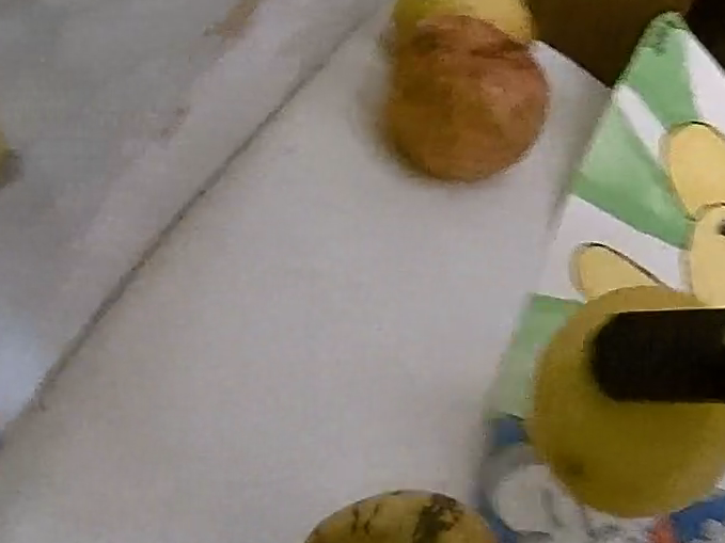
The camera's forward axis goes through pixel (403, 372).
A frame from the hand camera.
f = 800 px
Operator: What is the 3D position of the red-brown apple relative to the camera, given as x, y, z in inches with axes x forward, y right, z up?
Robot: (10.9, 0.9, 3.9)
